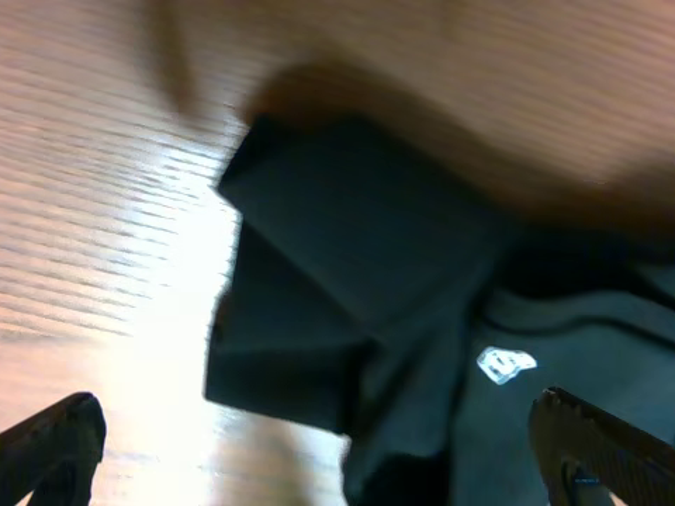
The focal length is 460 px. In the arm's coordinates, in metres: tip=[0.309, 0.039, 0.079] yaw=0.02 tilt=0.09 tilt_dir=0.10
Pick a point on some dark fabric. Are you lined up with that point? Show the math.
Dark fabric: at (395, 279)
Going straight down, the gripper lands at: (298, 283)
Gap right in the picture ~ 0.030 m
Gap up in the picture ~ 0.003 m
Picture right, in the arm's axes = (cos(yaw), sin(yaw)) = (cos(0.02), sin(0.02)) = (1.000, 0.020)
Picture up, in the arm's axes = (-sin(yaw), cos(yaw)) = (-0.020, 1.000)
Move = gap right * picture right + gap up * picture up = 0.030 * (1.000, 0.020) + 0.003 * (-0.020, 1.000) = (0.030, 0.004) m
New position = tip + move = (0.309, 0.039) + (0.030, 0.004) = (0.339, 0.043) m
Distance to move = sqrt(0.030**2 + 0.004**2) = 0.030 m
Lined up (within 0.02 m)? 0.030 >= 0.02, so no
